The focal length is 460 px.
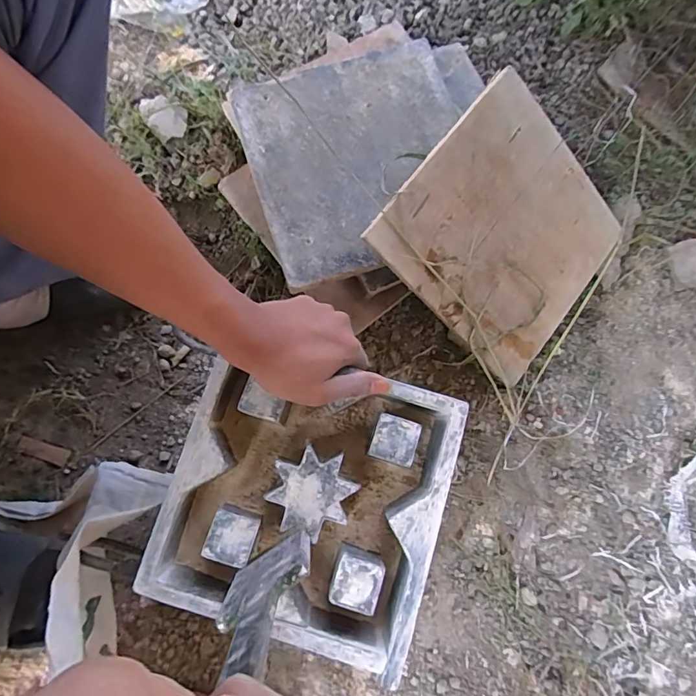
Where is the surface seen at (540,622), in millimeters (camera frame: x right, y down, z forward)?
(207, 294, 499)

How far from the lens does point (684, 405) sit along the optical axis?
0.55 meters

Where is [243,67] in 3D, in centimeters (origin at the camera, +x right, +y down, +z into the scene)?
(-13.6, -36.7, 59.0)

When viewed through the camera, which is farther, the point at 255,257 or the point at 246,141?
the point at 255,257

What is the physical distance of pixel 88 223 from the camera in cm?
24.7

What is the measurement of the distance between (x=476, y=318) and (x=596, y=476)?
0.23 m

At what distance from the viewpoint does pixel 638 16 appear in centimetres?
57.4

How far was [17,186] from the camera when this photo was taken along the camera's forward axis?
8.71 inches

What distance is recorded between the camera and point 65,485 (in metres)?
0.52

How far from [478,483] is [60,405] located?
0.48m

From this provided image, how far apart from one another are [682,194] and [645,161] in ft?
0.20

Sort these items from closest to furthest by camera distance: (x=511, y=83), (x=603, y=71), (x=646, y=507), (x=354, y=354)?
(x=354, y=354) < (x=511, y=83) < (x=646, y=507) < (x=603, y=71)

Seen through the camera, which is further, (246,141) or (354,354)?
(246,141)

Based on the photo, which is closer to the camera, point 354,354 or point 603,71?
point 354,354

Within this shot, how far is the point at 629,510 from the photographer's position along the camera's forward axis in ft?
1.73

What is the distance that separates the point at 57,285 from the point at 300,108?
1.069 feet

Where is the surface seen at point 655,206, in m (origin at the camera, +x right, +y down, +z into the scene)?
(0.389, -0.180, 0.573)

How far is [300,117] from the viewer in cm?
51.7

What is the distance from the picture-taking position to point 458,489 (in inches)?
20.79

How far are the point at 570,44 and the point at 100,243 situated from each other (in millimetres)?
668

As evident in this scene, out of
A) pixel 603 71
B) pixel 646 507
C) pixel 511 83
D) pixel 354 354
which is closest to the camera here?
pixel 354 354

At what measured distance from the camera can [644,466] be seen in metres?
0.54

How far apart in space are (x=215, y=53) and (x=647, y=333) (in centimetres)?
66.7
